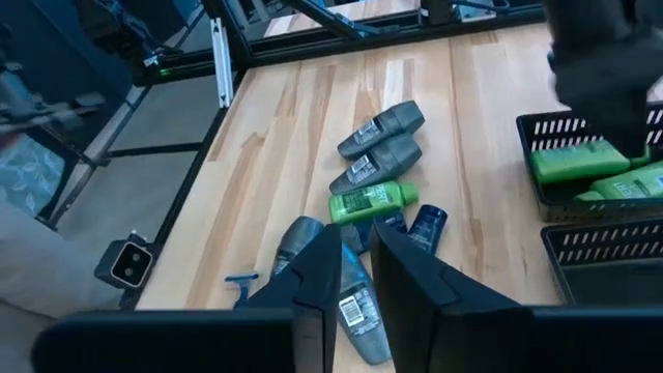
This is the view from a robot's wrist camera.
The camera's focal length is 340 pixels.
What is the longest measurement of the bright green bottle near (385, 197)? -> ~96 mm
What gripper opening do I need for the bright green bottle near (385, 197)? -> ~32 mm
